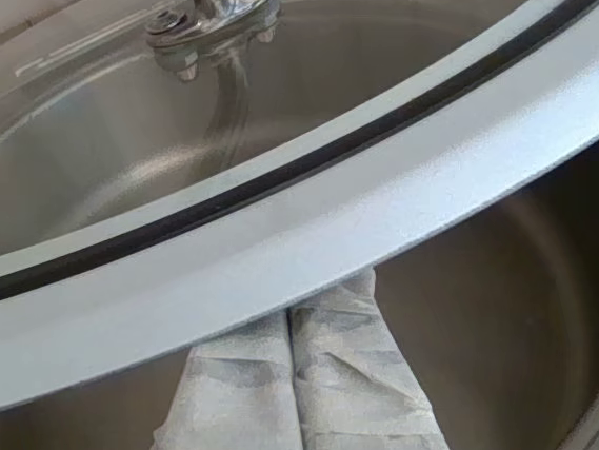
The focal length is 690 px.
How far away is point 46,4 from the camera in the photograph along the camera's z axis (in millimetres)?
392

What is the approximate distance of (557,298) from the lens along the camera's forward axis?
0.979ft

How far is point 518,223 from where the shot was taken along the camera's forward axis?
0.325m

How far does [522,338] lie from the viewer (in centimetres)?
30.6

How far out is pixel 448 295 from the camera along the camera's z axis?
0.339 meters

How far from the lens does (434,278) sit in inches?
13.59

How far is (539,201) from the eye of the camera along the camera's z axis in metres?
0.314
